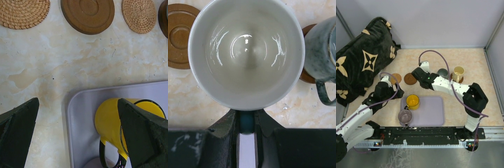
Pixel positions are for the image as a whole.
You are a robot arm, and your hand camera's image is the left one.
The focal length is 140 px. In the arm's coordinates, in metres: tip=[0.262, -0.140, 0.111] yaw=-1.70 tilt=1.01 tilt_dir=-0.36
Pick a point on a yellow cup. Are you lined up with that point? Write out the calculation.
Yellow cup: at (108, 118)
Spot straight below the gripper: (60, 100)
Error right in the image ≈ 0.068 m
Error up in the image ≈ -0.029 m
Image right, in the arm's axes = (cos(yaw), sin(yaw)) = (cos(-1.70), sin(-1.70)) = (-0.129, -0.992)
Image up, in the arm's axes = (-sin(yaw), cos(yaw)) = (0.992, -0.129)
Move = error right * image right + error up * image up = 0.068 * (-0.129, -0.992) + (-0.029) * (0.992, -0.129) = (-0.038, -0.064) m
Target = tip + move = (0.262, -0.140) + (-0.038, -0.064) = (0.224, -0.204) m
Distance to move = sqrt((-0.038)^2 + (-0.064)^2) = 0.074 m
Lined up (within 0.02 m)? 0.074 >= 0.02, so no
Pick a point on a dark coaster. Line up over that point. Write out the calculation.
Dark coaster: at (163, 24)
Spot straight below the gripper: (60, 100)
Error right in the image ≈ 0.247 m
Error up in the image ≈ 0.178 m
Image right, in the arm's axes = (cos(yaw), sin(yaw)) = (cos(-1.70), sin(-1.70)) = (-0.129, -0.992)
Image up, in the arm's axes = (-sin(yaw), cos(yaw)) = (0.992, -0.129)
Move = error right * image right + error up * image up = 0.247 * (-0.129, -0.992) + 0.178 * (0.992, -0.129) = (0.145, -0.268) m
Target = tip + move = (0.262, -0.140) + (0.145, -0.268) = (0.407, -0.408) m
Distance to move = sqrt(0.145^2 + (-0.268)^2) = 0.305 m
Lined up already (within 0.02 m)? 0.305 >= 0.02, so no
